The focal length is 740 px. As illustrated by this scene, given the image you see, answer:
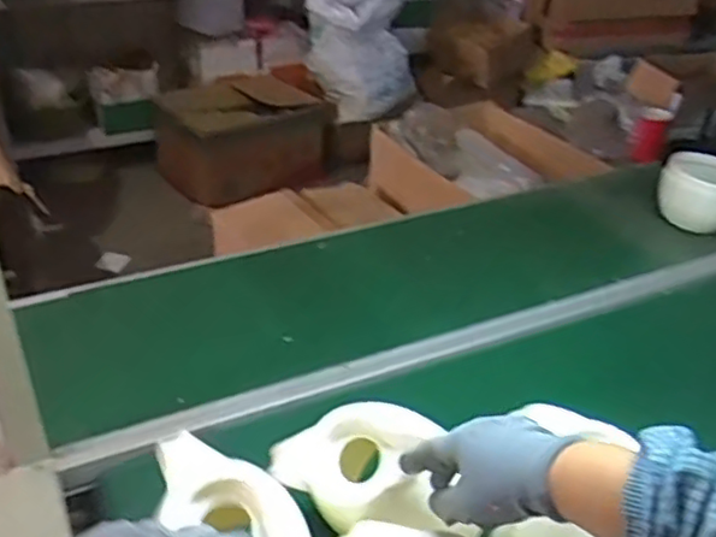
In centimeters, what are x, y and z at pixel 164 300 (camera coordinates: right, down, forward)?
(-29.6, 4.9, 112.5)

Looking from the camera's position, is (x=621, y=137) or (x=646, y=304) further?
(x=621, y=137)

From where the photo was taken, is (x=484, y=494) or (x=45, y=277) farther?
(x=45, y=277)

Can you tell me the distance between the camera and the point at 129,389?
119.6 cm

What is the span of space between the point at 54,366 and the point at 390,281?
1.878 feet

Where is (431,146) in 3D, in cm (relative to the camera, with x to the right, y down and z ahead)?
(21.5, -35.8, 219.5)

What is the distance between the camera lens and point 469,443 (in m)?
0.545

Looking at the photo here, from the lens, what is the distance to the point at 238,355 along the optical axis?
1.196 metres

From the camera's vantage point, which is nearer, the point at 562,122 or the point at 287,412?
the point at 287,412

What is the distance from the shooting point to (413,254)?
130.8 cm

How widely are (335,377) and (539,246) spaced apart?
21.99 inches

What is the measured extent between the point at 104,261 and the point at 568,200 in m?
1.573

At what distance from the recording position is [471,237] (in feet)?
4.330

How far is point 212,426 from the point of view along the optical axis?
2.921 ft

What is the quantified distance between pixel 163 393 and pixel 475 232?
0.602 meters

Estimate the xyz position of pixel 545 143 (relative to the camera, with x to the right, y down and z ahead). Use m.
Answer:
(0.532, -0.353, 2.138)

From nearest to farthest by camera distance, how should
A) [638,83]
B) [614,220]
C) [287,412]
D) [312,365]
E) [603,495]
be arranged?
[603,495] < [287,412] < [312,365] < [614,220] < [638,83]

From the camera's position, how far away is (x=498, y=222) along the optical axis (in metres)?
1.331

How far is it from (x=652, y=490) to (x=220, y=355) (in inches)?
33.41

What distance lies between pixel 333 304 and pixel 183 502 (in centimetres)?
74.1

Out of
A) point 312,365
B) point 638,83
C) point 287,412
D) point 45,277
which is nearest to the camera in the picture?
point 287,412

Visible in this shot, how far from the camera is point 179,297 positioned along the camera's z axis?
112.9 cm

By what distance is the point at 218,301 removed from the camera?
113.8 centimetres
